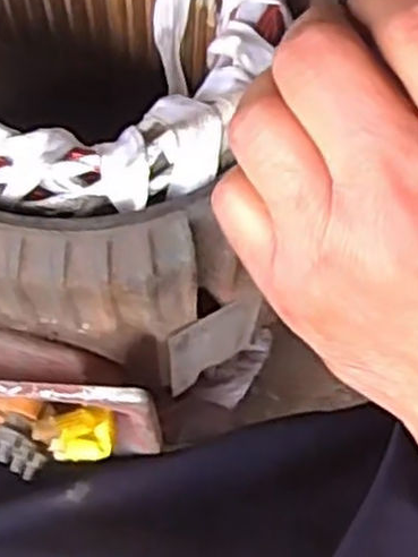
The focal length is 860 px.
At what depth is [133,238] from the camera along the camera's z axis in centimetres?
25.0

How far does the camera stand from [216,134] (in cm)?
24.6

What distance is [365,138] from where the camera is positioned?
0.207 metres

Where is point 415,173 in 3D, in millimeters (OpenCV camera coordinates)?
(47, -25, 206)

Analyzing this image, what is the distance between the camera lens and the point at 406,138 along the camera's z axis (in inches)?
8.15

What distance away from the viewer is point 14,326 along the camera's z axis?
292 millimetres

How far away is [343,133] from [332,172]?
0.010 metres

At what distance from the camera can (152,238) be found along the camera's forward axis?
0.252 m

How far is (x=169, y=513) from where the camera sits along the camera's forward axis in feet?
1.145

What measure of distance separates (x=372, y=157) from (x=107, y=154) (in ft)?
0.261

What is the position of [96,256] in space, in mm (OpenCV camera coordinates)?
(-33, -7, 251)

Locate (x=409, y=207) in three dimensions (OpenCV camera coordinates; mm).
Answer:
(46, -17, 207)

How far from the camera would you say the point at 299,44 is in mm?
210

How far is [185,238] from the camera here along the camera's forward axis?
0.839 feet
